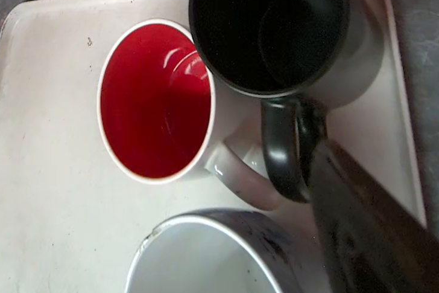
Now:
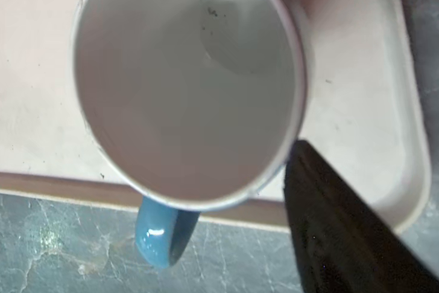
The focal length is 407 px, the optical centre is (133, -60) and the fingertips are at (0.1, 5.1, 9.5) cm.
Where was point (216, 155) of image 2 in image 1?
out of view
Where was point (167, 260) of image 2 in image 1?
out of view
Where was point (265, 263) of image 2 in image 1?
out of view
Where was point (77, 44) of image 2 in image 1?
[131, 291]
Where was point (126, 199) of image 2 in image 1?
out of view
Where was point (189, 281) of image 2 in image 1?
out of view
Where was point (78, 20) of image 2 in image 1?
[134, 268]
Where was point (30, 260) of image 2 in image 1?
out of view
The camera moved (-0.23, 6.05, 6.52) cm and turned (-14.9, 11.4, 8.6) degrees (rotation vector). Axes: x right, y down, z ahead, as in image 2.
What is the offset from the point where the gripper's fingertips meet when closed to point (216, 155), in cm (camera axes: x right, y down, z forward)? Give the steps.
Same point in image 1: out of view, so can't triangulate
Depth by eye ≈ 14.7 cm
Right of the camera ≈ 3.0 cm
Down from the camera ≈ 7.2 cm
Offset = (right, down, depth) - fingertips = (3.0, 7.2, 14.7) - (0.1, 5.1, 9.5) = (2.9, 2.1, 5.2) cm
Between the fingers? no
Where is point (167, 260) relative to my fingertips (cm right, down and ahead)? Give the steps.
Same point in image 1: out of view, so can't triangulate
Depth by eye ≈ 14.9 cm
Right of the camera ≈ 1.2 cm
Down from the camera ≈ 11.0 cm
Offset = (right, down, depth) - fingertips = (1.2, 11.0, 14.9) - (0.1, 5.1, 9.5) = (1.1, 5.9, 5.4) cm
Between the fingers? no
